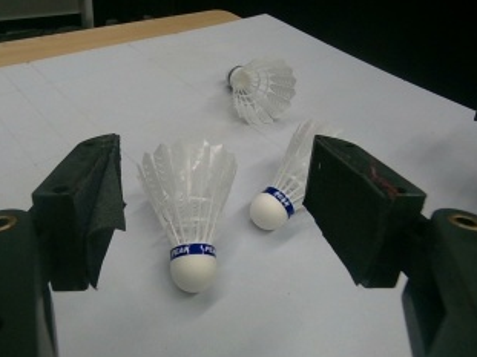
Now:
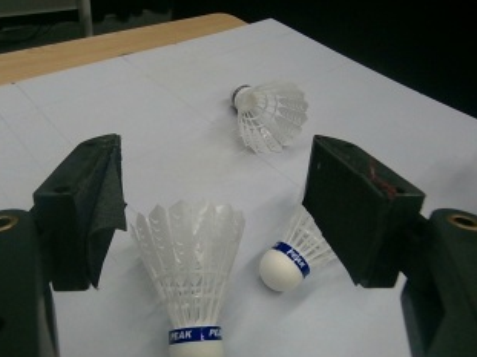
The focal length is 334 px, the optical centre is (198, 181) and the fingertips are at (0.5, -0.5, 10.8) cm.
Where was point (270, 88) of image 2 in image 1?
[262, 66]
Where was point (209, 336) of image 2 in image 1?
[204, 251]
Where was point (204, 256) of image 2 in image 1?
[201, 187]
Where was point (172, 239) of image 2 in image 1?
[173, 171]
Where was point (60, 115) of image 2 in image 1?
[71, 89]
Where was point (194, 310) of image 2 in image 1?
[191, 231]
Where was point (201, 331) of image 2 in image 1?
[198, 247]
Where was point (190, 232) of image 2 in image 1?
[190, 166]
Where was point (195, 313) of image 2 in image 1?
[192, 234]
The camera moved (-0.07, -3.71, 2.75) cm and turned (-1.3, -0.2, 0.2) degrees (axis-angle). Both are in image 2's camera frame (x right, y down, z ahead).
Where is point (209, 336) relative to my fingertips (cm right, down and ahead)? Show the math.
In image 1: (204, 251)
Lens distortion: small
Corrected for the turn = (204, 251) rotated by (1.3, 0.2, -0.2) degrees = (205, 243)
Disparity in y = 243 - 336 = -93 px
Pixels from centre = 243 - 181 = 62 px
Depth = (focal length * move down - pixels from centre * move ahead) / disparity = (334 * (-3.71) - 62 * 2.75) / (-93) = (-1239.14 - 170.5) / (-93) = -1409.64 / (-93) = 15.2 cm
Right of the camera = (x - centre x) * depth / focal length = (209 - 198) * 15.2 / 334 = 0.5 cm
Down from the camera = (y - centre y) * depth / focal length = (336 - 181) * 15.2 / 334 = 7.1 cm
From the fingertips = (right, down, depth) - fingertips = (0.5, 7.1, 15.2) - (0.5, -0.5, 10.8) = (0.0, 7.6, 4.4) cm
Between the fingers? no
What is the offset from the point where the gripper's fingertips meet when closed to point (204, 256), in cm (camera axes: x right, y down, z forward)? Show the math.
In image 1: (201, 187)
Lens distortion: small
Corrected for the turn = (201, 187) rotated by (1.3, 0.2, -0.2) degrees = (202, 179)
Disparity in y = 179 - 256 = -77 px
Pixels from centre = 179 - 181 = -2 px
Depth = (focal length * move down - pixels from centre * move ahead) / disparity = (334 * (-3.71) - (-2) * 2.75) / (-77) = (-1239.14 - (-5.5)) / (-77) = -1233.64 / (-77) = 16.0 cm
Right of the camera = (x - centre x) * depth / focal length = (204 - 198) * 16.0 / 334 = 0.3 cm
Down from the camera = (y - centre y) * depth / focal length = (256 - 181) * 16.0 / 334 = 3.6 cm
From the fingertips = (right, down, depth) - fingertips = (0.3, 3.6, 16.0) - (0.5, -0.5, 10.8) = (-0.2, 4.1, 5.2) cm
Between the fingers? no
